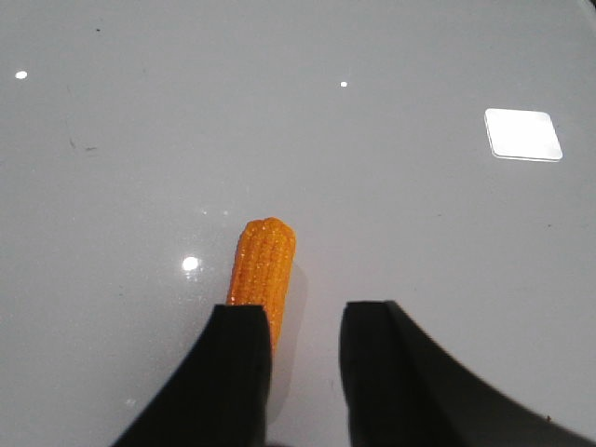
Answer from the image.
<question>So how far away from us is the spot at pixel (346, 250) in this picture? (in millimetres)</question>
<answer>Approximately 402 millimetres.</answer>
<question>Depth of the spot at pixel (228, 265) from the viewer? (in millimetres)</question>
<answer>Approximately 391 millimetres.</answer>
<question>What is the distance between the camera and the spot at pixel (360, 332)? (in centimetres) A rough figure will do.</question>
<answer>Approximately 11 centimetres.</answer>
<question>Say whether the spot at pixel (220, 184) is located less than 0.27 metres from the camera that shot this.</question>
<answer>No.</answer>
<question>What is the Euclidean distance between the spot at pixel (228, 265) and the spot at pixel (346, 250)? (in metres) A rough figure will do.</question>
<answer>Approximately 0.10 metres.</answer>
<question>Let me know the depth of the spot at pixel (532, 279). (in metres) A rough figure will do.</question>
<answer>Approximately 0.39 metres.</answer>
